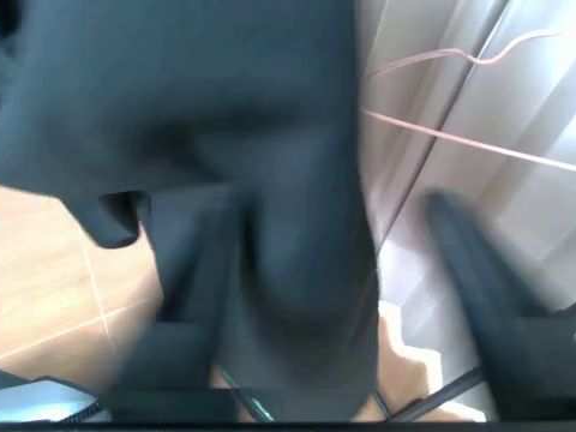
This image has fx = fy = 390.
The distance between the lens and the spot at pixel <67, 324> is 1138 mm.
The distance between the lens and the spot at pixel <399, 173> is 917 mm.
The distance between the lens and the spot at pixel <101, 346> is 1117 mm.
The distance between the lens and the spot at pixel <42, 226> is 1312 mm.
